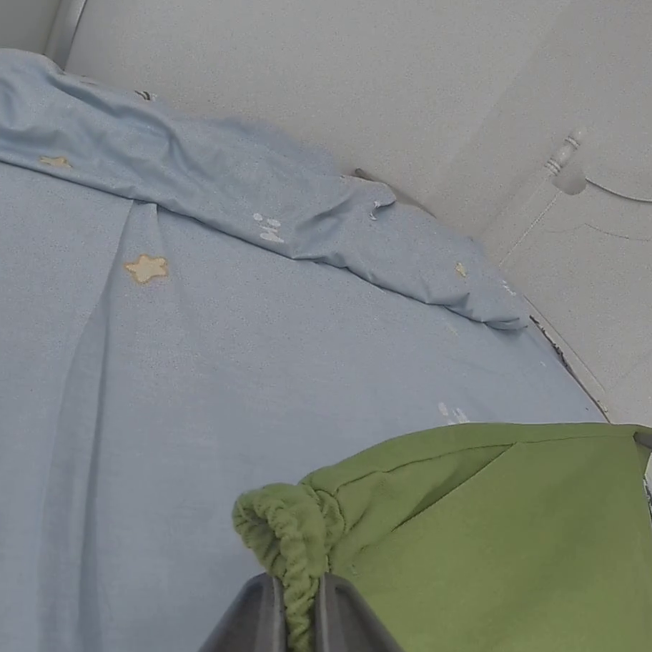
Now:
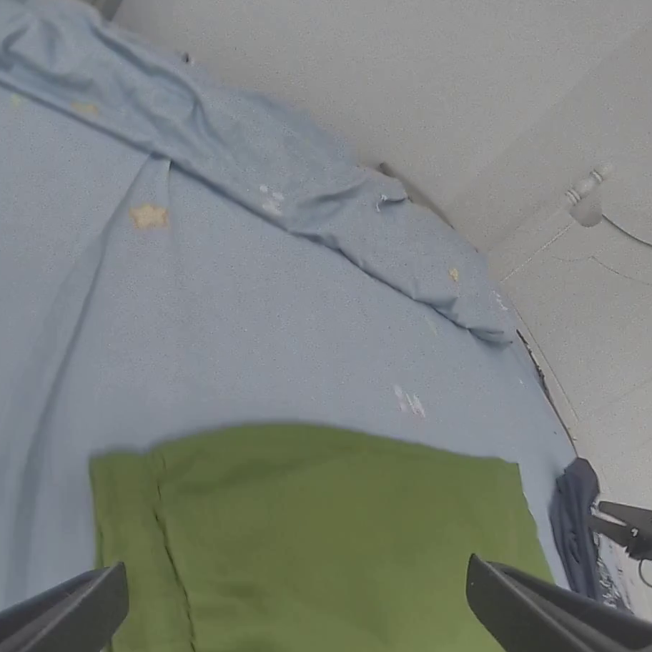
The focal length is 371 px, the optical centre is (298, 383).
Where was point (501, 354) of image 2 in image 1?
[519, 341]
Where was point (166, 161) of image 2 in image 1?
[152, 205]
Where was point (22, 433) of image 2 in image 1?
[63, 567]
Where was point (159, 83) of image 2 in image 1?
[128, 123]
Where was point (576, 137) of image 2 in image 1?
[543, 107]
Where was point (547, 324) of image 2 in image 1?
[554, 299]
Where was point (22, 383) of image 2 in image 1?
[48, 504]
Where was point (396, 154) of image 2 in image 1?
[368, 157]
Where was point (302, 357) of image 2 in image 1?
[343, 395]
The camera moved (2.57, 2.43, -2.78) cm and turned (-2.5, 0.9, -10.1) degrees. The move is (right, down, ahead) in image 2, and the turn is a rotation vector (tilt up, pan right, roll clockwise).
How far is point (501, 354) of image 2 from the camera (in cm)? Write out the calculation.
In image 1: (519, 341)
Lens distortion: too large to triangulate
Estimated depth ≈ 77.4 cm
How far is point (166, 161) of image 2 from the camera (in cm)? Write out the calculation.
In image 1: (152, 205)
Lens distortion: too large to triangulate
Estimated depth ≈ 34.6 cm
